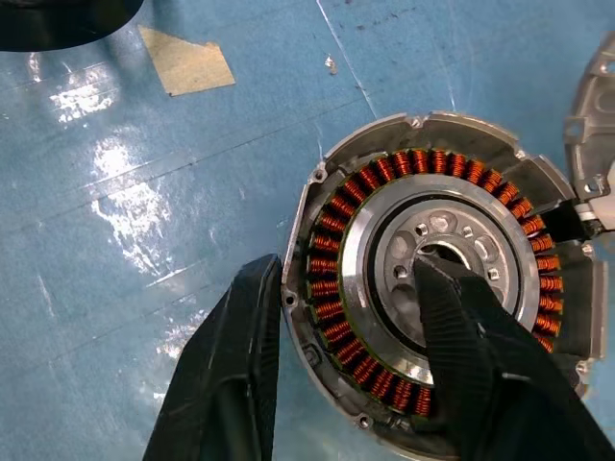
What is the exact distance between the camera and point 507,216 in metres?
0.106

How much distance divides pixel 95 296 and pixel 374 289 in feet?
0.278

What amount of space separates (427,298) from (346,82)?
0.097 metres

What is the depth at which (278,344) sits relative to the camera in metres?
0.083

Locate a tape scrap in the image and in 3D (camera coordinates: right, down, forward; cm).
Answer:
[187,59], at (-4.2, -6.3, 13.8)

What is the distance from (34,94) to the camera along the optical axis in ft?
0.414

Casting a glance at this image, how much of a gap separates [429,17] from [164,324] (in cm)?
16.6

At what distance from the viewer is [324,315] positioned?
0.099 meters

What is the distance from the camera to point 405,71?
15.6cm

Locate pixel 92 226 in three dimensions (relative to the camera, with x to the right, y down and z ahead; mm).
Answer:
(-66, -1, 119)

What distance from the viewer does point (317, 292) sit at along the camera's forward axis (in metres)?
0.100

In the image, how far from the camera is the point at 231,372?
6.0 cm

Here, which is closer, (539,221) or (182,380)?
(182,380)

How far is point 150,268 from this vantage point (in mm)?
120

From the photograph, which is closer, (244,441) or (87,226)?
(244,441)

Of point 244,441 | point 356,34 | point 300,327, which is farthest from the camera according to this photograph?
point 356,34

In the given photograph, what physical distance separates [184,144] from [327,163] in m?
0.054

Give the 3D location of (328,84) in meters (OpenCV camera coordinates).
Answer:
(0.010, -0.056, 0.146)

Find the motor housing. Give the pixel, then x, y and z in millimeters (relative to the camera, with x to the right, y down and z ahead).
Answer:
(384, 187), at (23, -12, 104)
